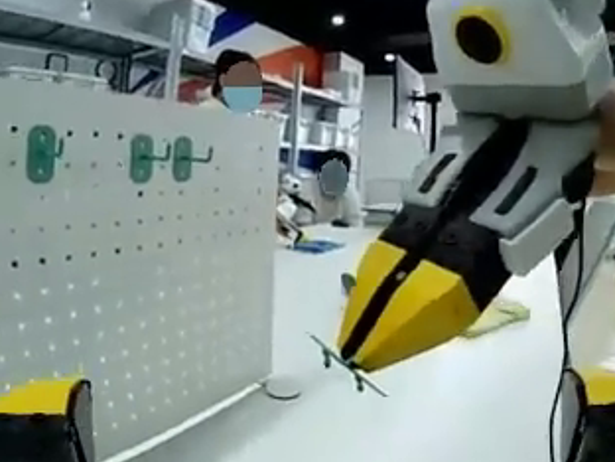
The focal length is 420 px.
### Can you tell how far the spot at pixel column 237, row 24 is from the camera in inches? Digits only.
148.5

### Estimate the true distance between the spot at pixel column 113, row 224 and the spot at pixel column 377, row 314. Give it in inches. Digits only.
11.0

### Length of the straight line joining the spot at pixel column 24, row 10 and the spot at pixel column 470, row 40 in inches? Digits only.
91.6

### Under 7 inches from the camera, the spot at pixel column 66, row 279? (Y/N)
N.

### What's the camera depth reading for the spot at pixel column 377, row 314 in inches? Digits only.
6.2

